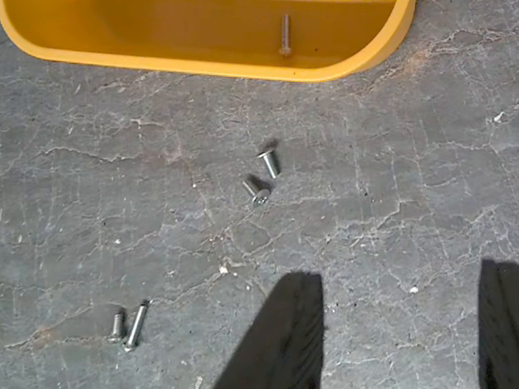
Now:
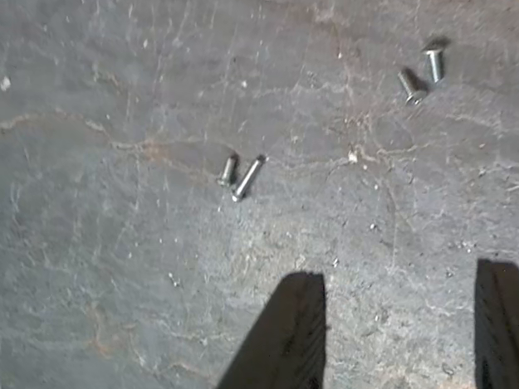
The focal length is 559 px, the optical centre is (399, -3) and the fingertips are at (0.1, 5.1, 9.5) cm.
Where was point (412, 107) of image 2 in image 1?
[261, 207]
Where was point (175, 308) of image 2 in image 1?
out of view
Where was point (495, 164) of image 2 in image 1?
[336, 229]
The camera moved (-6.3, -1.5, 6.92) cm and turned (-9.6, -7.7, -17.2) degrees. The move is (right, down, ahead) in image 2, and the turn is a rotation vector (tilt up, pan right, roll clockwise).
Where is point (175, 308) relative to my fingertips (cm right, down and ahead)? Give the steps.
Match in image 1: out of view, so can't triangulate
Depth: about 29.6 cm
Right of the camera: about -11.9 cm
Down from the camera: about 15.4 cm
Offset = (right, down, depth) - fingertips = (-11.9, 15.4, 29.6) - (0.1, 5.1, 9.5) = (-12.0, 10.3, 20.1) cm
Between the fingers? no
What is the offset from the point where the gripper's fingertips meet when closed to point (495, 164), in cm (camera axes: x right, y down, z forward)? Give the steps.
Match in image 1: (336, 229)
Lens distortion: small
Corrected for the turn = (336, 229) rotated by (9.6, 7.7, 17.2) degrees = (364, 109)
Disparity in x = 364 - 495 = -131 px
Pixels from centre = 364 - 399 = -35 px
Depth = (focal length * move right - pixels from centre * move ahead) / disparity = (559 * (-6.3) - (-35) * 6.92) / (-131) = (-3521.7 - (-242.2)) / (-131) = -3279.5 / (-131) = 25.0 cm
Right of the camera: about 4.3 cm
Down from the camera: about 7.0 cm
Offset = (right, down, depth) - fingertips = (4.3, 7.0, 25.0) - (0.1, 5.1, 9.5) = (4.2, 1.9, 15.5) cm
Between the fingers? no
